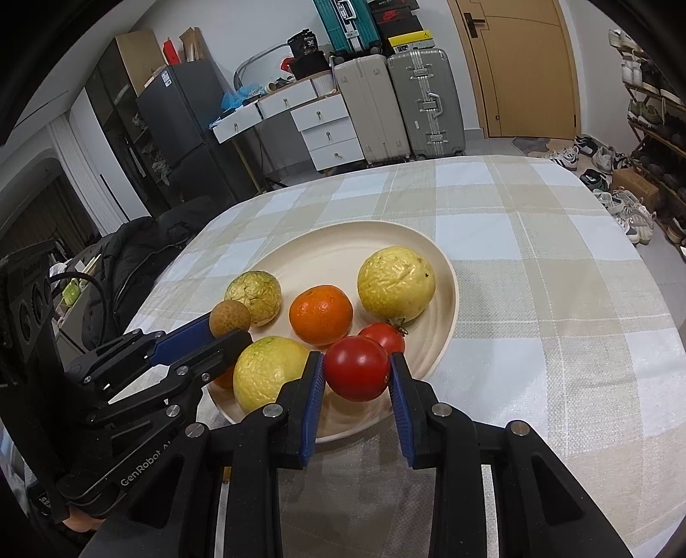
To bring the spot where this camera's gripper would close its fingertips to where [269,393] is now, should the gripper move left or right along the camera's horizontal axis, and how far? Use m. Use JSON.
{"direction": "left", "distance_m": 0.044}

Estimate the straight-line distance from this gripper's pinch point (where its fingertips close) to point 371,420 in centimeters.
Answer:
2.7

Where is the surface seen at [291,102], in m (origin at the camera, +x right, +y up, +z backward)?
(-0.416, 1.271, -1.343)

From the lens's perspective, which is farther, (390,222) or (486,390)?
(390,222)

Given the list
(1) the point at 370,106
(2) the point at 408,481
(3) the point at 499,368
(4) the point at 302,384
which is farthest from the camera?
(1) the point at 370,106

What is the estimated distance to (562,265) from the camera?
171 mm

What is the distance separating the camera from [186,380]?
0.113 meters

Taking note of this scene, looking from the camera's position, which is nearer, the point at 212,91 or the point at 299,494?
the point at 299,494

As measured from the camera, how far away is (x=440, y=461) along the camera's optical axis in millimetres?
60

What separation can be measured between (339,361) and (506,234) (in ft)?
0.672

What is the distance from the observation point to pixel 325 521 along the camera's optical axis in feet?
0.350

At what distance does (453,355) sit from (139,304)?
0.808 metres

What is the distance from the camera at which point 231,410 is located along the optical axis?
0.149 m

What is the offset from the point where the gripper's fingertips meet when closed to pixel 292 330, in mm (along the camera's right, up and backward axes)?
(-52, 9, -81)

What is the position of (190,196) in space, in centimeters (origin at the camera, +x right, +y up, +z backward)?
(-154.5, 94.2, -199.3)

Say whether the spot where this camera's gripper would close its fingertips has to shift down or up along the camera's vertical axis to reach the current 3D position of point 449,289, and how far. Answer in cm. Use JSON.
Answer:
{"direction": "up", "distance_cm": 4.1}

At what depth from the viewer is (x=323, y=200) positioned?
0.385 m

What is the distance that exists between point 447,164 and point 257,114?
1703mm

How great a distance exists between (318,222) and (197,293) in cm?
19.6

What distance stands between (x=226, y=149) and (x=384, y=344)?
227.4 centimetres

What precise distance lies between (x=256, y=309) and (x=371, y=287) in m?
0.097

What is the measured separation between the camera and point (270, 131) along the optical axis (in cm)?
188.9

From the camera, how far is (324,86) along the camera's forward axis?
1.261m

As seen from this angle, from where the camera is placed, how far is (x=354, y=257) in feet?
0.798

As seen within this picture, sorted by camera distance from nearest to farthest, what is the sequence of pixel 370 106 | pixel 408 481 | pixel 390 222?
pixel 408 481, pixel 390 222, pixel 370 106

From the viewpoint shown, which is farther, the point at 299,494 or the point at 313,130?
the point at 313,130

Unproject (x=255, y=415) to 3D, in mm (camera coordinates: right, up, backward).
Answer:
(-31, -37, -72)
